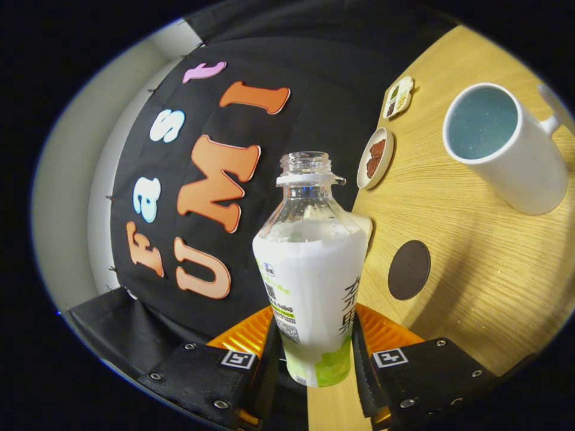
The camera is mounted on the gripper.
Q: In terms of distance to the camera, which is greater: the surface at column 302, row 222 or the dark round coaster at column 408, row 270? Reply in plain English.
A: The dark round coaster at column 408, row 270 is more distant.
Q: How far away does the surface at column 263, row 331 sit from the point where this was shot? Reply in plain English.
A: It's about 98 mm away.
Q: Let me check the distance from the dark round coaster at column 408, row 270 to the surface at column 317, row 172. Reply in plain English.
A: Around 207 mm, point to point.
Q: Which one's nearer, the surface at column 409, row 222 or the surface at column 401, row 152? Reply in plain English.
A: The surface at column 409, row 222, by the look of it.
Q: Camera distance of the surface at column 182, row 319? Reply in plain English.
A: Looks like 790 mm.
Q: What's the z-distance of the surface at column 339, row 294 from the camera? Reply in plain English.
A: Around 84 mm.
